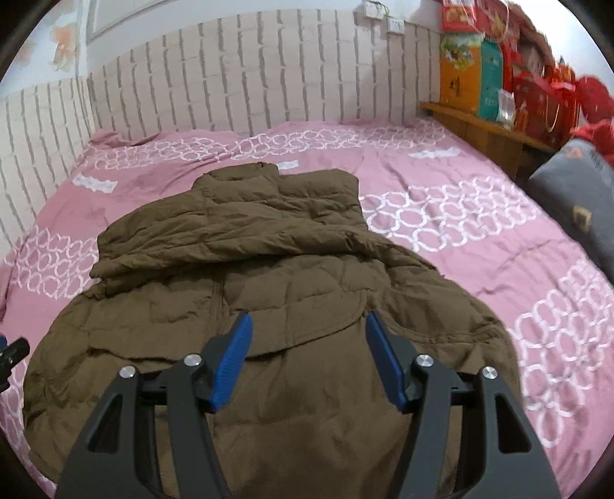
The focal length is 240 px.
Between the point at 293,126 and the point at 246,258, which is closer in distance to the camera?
the point at 246,258

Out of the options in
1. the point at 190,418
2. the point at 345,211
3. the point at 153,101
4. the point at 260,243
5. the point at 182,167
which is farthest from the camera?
the point at 153,101

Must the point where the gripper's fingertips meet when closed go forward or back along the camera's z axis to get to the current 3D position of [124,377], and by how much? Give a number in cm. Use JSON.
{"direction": "back", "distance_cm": 7.3}

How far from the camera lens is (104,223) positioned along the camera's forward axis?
0.395 meters

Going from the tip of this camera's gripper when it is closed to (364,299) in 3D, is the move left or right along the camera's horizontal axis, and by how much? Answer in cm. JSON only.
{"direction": "right", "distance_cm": 6.2}

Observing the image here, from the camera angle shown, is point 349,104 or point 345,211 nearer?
point 345,211

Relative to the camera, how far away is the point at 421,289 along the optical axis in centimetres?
23.4

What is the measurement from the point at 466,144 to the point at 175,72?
1.179 m

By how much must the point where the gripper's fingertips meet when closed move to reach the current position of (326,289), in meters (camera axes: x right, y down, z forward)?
(0.022, 0.007, 0.144)

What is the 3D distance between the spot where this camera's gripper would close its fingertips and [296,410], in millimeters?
95

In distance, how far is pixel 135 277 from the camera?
0.948 ft

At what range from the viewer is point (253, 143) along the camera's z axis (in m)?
0.706

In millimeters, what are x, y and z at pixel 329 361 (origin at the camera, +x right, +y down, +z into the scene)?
(20, 95, 191)

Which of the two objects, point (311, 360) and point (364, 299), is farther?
point (364, 299)

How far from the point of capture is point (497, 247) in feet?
1.195

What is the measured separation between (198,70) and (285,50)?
35.4 centimetres

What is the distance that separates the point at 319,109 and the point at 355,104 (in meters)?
0.170

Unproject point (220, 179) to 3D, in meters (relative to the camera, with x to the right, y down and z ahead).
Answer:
(-0.171, -0.146, 0.435)

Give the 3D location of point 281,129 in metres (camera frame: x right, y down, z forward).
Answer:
(-0.094, -0.465, 0.810)

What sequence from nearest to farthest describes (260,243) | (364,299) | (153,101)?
(364,299)
(260,243)
(153,101)

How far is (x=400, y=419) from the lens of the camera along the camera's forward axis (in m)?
0.146

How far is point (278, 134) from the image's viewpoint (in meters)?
0.781

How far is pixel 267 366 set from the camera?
19.7 centimetres

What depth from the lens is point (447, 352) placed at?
18.1 cm

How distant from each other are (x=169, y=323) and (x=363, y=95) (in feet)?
3.538

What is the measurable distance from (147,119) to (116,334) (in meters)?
0.940

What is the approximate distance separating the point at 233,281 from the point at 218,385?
0.227 m
